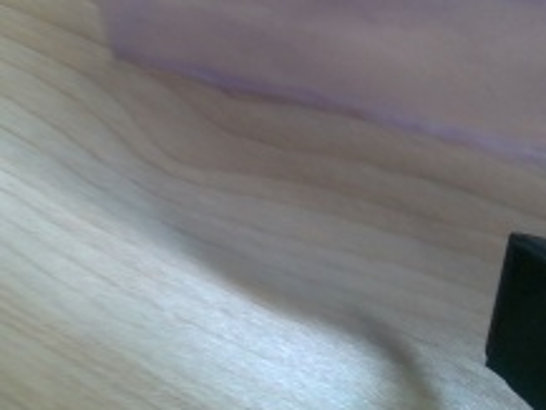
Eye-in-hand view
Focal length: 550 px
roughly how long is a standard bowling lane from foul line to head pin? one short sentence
It's about 60 feet, or 18.3 metres.
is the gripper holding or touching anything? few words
nothing that can be seen
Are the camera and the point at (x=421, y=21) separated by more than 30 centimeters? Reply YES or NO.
NO.
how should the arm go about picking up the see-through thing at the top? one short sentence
Approach slowly and grip it lightly, since it's unclear how stiff it is.
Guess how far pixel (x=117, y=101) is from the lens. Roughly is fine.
14 centimeters.
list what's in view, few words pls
translucent purple item, wood-grain surface, black gripper part
